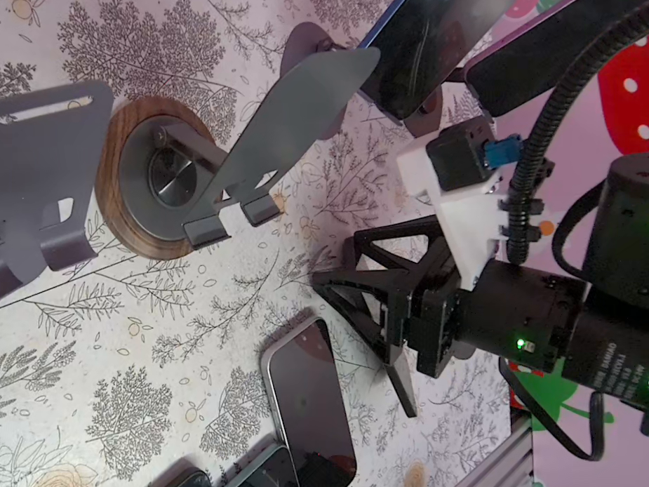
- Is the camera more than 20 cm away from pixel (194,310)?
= yep
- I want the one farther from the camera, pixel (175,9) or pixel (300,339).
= pixel (300,339)
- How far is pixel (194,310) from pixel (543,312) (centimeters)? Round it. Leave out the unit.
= 21
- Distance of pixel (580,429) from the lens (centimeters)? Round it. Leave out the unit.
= 74
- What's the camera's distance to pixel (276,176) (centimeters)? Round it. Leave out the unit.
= 26
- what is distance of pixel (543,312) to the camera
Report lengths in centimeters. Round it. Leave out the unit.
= 33
